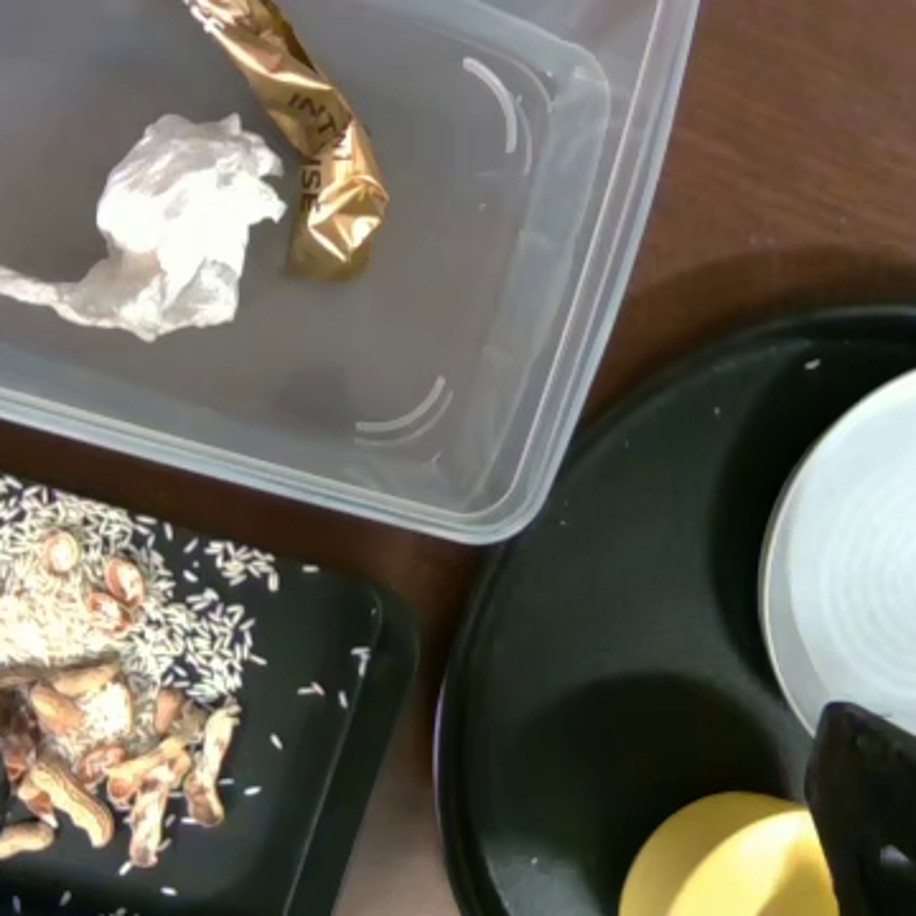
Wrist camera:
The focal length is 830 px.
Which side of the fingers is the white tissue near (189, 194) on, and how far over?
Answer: 7.1 cm to the left
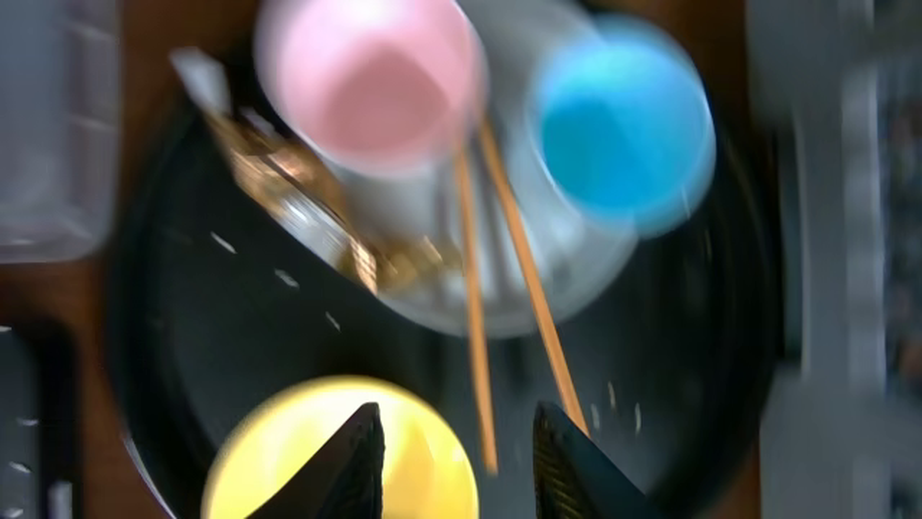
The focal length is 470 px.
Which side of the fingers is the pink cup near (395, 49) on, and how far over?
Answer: 2.8 cm to the left
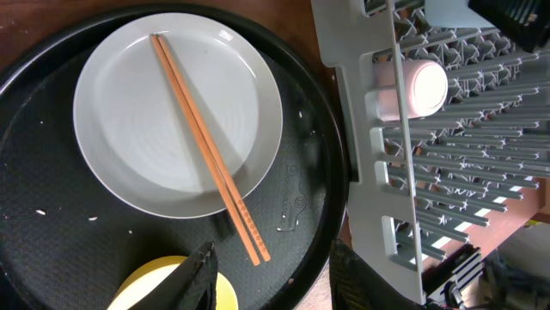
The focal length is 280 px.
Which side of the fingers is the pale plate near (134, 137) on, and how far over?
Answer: 12.8 cm to the left
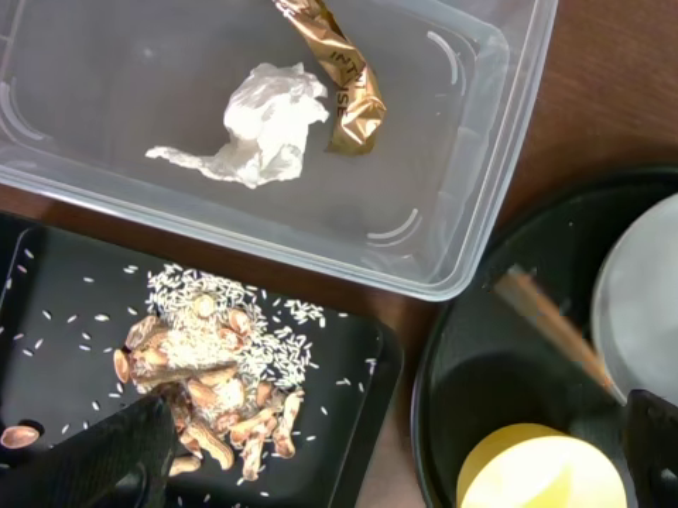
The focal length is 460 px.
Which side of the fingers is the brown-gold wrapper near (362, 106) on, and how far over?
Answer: 2.5 cm to the left
